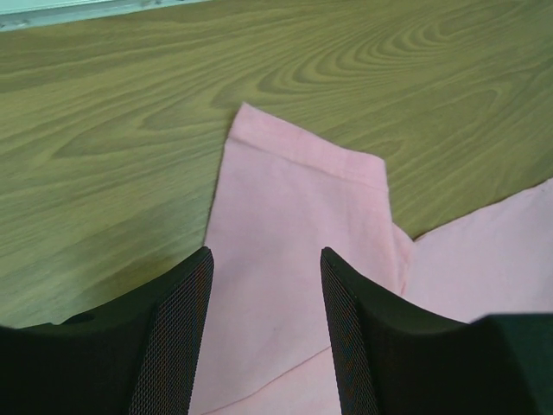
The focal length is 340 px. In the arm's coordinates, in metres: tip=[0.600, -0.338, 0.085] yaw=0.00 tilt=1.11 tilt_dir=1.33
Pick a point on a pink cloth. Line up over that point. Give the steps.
Pink cloth: pixel (296, 194)
Spot straight below the gripper: (225, 255)
Offset right in the image ~ 0.048 m
Offset up in the image ~ 0.042 m
Image right, in the arm's axes = (cos(yaw), sin(yaw)) = (cos(0.00), sin(0.00)) = (1.000, 0.000)
Image up, in the arm's axes = (-sin(yaw), cos(yaw)) = (0.000, 1.000)
Move = offset right * image right + offset up * image up = 0.048 * (1.000, 0.000) + 0.042 * (0.000, 1.000) = (0.048, 0.042) m
Goal = tip + move = (0.600, -0.338) + (0.048, 0.042) = (0.648, -0.296) m
Length of the move = sqrt(0.048**2 + 0.042**2) = 0.064 m
Lined up before moving (within 0.02 m)? 0.064 >= 0.02, so no
